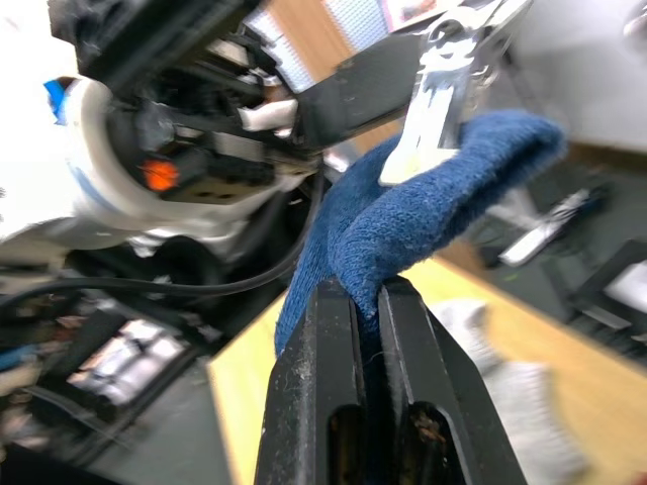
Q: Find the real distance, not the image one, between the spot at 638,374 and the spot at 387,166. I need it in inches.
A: ~9.9 in
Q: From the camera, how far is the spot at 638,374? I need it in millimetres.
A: ~246 mm
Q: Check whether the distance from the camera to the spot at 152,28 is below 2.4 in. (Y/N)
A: N
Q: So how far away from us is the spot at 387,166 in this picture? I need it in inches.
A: ~4.3 in
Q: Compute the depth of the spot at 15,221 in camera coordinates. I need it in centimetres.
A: ~16.4 cm
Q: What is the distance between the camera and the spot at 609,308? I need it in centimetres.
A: ~85.1 cm
